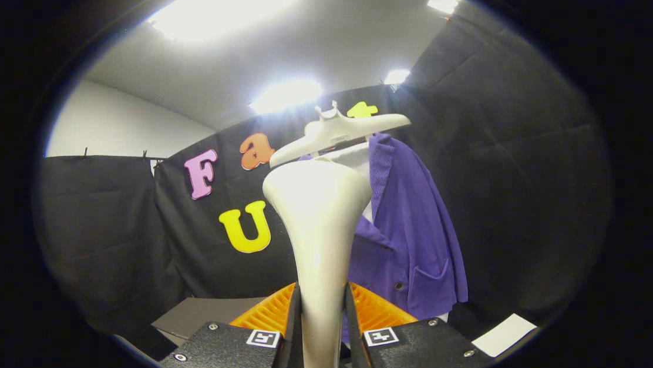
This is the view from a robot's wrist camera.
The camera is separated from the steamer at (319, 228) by 0.13 metres.
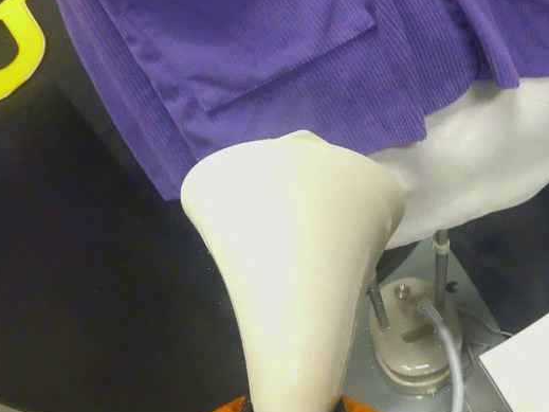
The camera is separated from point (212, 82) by 0.22 metres.
